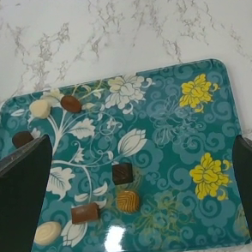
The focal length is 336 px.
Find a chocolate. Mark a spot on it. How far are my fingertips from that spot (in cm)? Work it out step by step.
Where the fingertips would meet: pixel (139, 146), depth ≈ 14.9 cm
Chocolate: pixel (122, 172), depth ≈ 45.2 cm
Ahead = object depth - fingertip depth = 45.2 - 14.9 = 30.3 cm
Right of the fingertips ≈ -2.8 cm
Down from the fingertips ≈ 7.8 cm
Distance = √(ahead² + right² + down²) = √(30.3² + (-2.8)² + 7.8²) = 31.4 cm
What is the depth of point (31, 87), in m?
0.59
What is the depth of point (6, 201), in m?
0.10
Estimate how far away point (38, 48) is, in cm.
63.7
